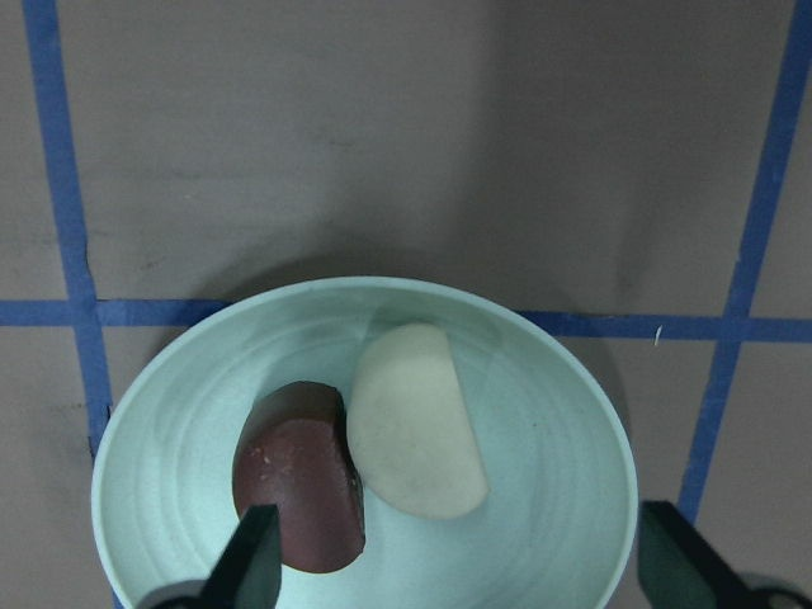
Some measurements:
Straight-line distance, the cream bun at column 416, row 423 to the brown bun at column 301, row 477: four centimetres.
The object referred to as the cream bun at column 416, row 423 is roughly six centimetres long.
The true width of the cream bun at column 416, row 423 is four centimetres.
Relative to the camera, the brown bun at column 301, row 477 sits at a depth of nineteen centimetres.
